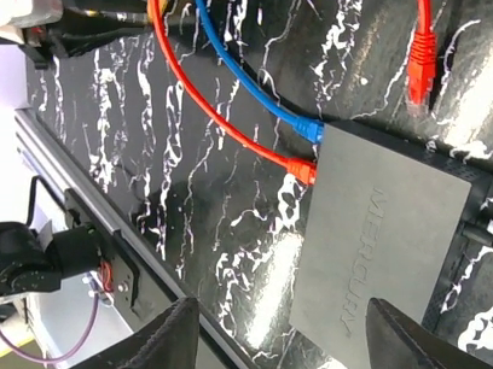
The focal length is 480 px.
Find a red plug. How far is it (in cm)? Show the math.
Location: (423, 46)
Opposite edges: (422, 31), (422, 104)
Size in pixels = 104 − 31 = 73 px
Real size ≈ 3.7 cm
Distance = focal length × real size ÷ size in pixels = 480 × 3.7 ÷ 73 = 24.3 cm
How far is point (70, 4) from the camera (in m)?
0.37
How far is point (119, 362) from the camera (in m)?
0.09
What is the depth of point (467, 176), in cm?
24.0
